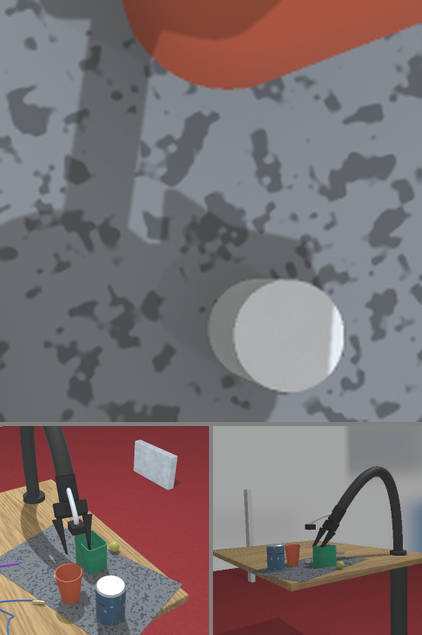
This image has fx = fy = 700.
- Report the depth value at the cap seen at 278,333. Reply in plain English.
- Depth: 15.2 cm.
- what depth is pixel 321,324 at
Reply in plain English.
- About 15.5 cm from the camera.
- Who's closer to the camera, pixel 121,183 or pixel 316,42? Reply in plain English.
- Pixel 316,42 is the nearer one.
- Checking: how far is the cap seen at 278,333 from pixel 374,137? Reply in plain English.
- 5.7 cm or so.
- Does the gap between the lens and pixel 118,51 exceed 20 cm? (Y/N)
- N
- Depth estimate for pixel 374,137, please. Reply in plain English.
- Maybe 18.3 cm.
